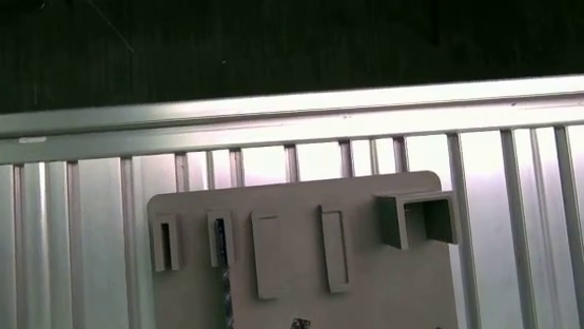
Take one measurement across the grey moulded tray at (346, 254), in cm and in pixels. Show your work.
Real size: about 20.7 cm
Edge pixels: (155, 308), (452, 286)
Apparent size = sqrt((452 - 155)^2 + (308 - 286)^2) = 298 px
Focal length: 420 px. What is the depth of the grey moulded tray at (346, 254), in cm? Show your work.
Distance = focal length * real size / apparent size = 420 * 20.7 / 298 = 29.2 cm
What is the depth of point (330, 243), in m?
0.281
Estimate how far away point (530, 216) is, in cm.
29.7
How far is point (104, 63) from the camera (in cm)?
112.3
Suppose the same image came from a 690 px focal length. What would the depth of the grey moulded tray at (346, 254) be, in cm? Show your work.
Distance = focal length * real size / apparent size = 690 * 20.7 / 298 = 47.9 cm
